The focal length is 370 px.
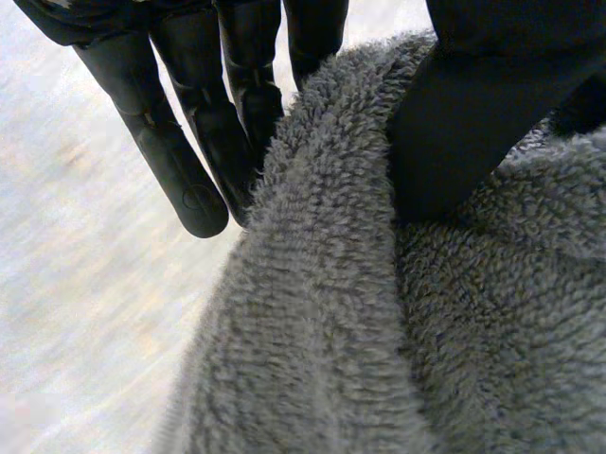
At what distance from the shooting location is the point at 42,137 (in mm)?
475

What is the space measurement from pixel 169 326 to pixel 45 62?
387 millimetres

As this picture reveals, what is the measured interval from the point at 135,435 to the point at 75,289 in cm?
20.6

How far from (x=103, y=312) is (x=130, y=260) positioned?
0.243 ft

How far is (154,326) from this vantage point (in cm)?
50.4

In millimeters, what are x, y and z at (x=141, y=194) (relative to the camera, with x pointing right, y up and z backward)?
(-225, 50, -514)

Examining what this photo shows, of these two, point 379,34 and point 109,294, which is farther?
point 379,34

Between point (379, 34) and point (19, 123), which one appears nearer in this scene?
point (19, 123)

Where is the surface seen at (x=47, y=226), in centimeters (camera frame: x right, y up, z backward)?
(-32.5, 0.5, -46.8)

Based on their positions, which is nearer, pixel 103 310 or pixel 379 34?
pixel 103 310

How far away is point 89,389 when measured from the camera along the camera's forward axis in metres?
0.468

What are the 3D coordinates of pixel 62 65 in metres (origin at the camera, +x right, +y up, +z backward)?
(-0.323, 0.220, -0.492)

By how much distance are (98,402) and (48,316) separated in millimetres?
127

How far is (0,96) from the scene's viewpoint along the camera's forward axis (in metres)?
0.463

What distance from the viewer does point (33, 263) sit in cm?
45.9

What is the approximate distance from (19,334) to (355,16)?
28.40 inches

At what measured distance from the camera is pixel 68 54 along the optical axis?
497 mm

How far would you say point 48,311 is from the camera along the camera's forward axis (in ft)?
1.509

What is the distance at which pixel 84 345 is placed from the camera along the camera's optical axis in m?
0.471

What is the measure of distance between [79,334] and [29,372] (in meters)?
0.065

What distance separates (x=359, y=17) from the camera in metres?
0.684
